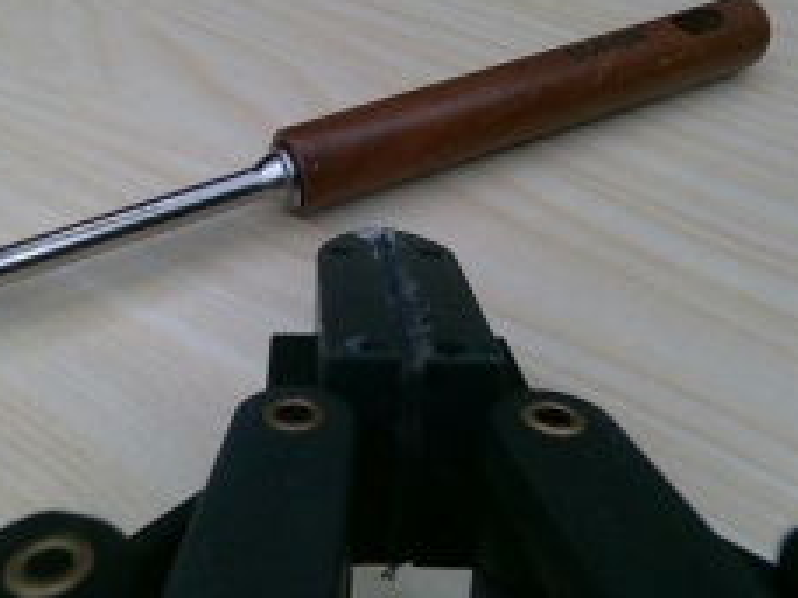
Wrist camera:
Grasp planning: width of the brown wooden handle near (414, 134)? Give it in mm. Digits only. 17
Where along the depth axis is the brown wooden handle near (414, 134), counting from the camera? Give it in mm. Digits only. 155
